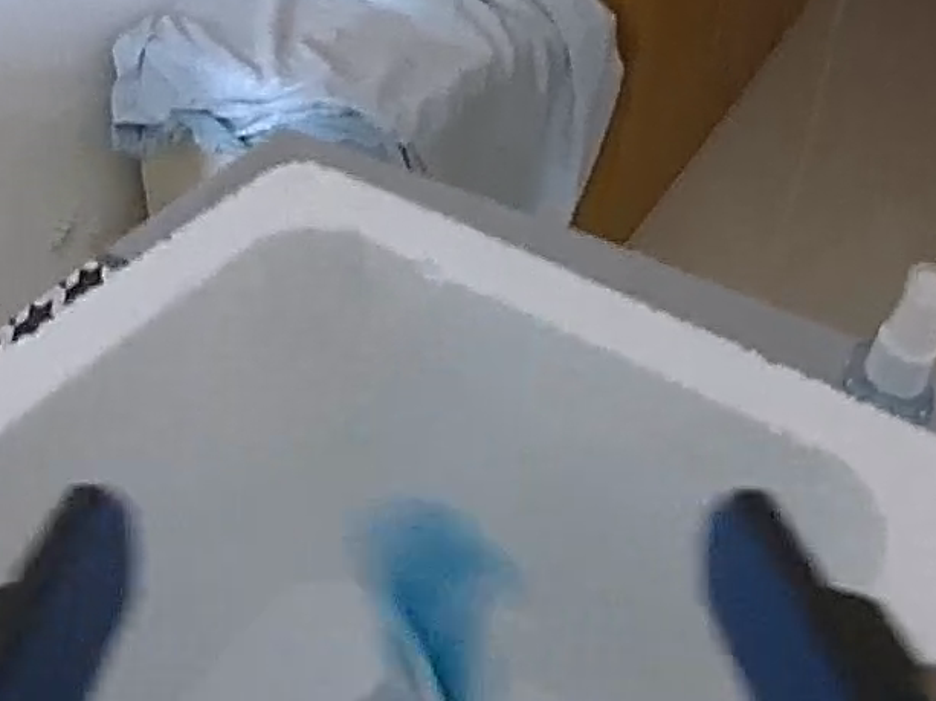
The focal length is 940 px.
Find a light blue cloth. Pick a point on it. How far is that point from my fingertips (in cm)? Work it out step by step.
Where the fingertips would meet: at (423, 512), depth ≈ 12.9 cm
Light blue cloth: at (377, 29), depth ≈ 119.7 cm
Ahead = object depth - fingertip depth = 119.7 - 12.9 = 106.8 cm
Right of the fingertips ≈ -5.1 cm
Down from the fingertips ≈ -32.8 cm
Total distance = sqrt(ahead^2 + right^2 + down^2) = sqrt(106.8^2 + (-5.1)^2 + (-32.8)^2) = 111.8 cm
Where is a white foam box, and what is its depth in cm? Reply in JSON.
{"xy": [325, 347], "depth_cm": 22.3}
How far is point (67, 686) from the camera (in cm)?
8.4
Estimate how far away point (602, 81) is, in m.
1.31
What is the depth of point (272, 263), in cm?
21.0
